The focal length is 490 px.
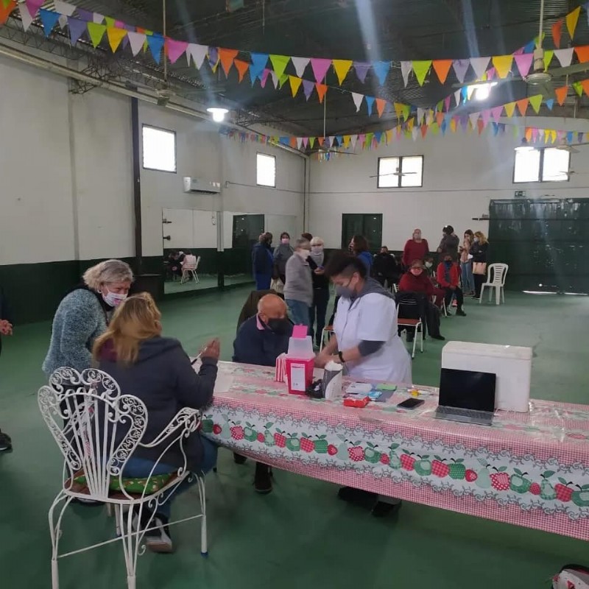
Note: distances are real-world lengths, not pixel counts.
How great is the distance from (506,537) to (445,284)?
5.99 metres

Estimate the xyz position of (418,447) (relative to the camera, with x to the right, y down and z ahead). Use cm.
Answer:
(46, 57, 181)

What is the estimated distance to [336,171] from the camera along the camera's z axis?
14336 mm

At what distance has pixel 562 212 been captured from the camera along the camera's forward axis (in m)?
11.9

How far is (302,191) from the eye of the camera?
583 inches

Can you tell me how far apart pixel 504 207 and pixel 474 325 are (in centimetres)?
598

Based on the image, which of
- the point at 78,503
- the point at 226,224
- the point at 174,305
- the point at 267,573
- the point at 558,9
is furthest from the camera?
the point at 226,224

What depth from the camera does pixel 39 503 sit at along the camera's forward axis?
2.61m

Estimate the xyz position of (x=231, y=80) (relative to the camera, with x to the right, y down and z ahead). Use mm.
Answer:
(-1126, -3825, 8734)

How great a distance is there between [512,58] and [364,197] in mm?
9299

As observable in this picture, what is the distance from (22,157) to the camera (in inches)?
273

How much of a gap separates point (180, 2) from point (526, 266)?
10.1 meters

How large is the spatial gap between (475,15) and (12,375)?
7043 millimetres

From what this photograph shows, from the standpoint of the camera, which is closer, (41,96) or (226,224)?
(41,96)

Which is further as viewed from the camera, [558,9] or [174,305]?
[174,305]

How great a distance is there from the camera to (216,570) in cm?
209

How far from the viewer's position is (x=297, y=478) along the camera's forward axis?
288 cm

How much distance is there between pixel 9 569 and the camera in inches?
82.4

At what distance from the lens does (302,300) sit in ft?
17.2

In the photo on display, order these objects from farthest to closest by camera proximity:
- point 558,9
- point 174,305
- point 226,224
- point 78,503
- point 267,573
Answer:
1. point 226,224
2. point 174,305
3. point 558,9
4. point 78,503
5. point 267,573

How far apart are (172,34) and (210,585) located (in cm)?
677

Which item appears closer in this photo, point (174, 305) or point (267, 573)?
point (267, 573)

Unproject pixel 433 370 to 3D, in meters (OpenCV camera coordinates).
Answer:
(1.45, 0.79, 5.09)
